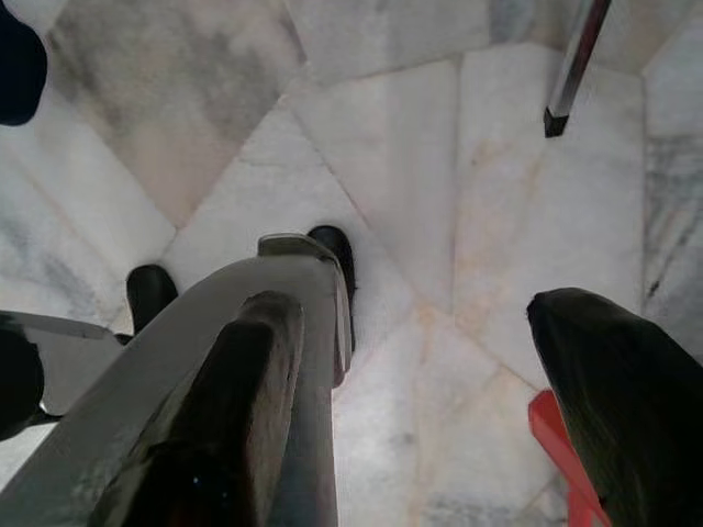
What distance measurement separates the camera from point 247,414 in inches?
2.41

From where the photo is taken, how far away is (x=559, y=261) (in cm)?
60.4

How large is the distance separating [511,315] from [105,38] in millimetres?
661

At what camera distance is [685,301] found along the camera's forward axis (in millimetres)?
606

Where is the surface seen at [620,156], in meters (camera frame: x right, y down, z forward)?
(0.353, -0.135, 0.586)

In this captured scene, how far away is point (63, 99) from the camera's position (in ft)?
1.985

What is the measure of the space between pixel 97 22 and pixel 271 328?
68.7cm

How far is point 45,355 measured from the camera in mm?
354

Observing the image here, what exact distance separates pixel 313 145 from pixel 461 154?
7.76 inches

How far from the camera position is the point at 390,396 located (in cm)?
63.7

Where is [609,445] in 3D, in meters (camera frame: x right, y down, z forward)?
(0.040, 0.029, 0.070)

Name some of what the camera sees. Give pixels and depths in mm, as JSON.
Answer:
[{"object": "marble floor", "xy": [438, 143], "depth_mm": 591}]

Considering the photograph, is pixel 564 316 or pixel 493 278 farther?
pixel 493 278

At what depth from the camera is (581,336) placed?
78mm

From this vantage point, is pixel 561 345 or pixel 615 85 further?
pixel 615 85

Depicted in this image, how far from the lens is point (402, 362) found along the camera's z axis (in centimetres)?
63.0

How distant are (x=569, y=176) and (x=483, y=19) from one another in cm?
23.2
